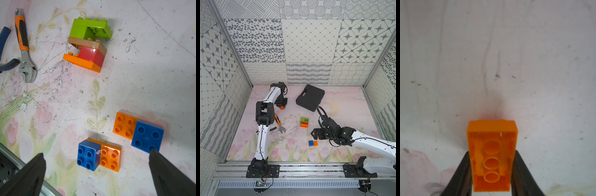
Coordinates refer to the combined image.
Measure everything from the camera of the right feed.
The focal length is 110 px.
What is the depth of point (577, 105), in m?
0.083
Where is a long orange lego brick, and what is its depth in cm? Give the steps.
Position in the image: (491, 156)
Opposite edges: (469, 156), (514, 155)
Size in pixels = √((514 - 469)² + (156 - 155)²) = 45 px
Real size ≈ 3.0 cm
Distance from the camera = focal length × real size / size in pixels = 110 × 3.0 / 45 = 7.3 cm
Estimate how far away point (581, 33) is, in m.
0.063
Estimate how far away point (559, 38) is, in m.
0.064
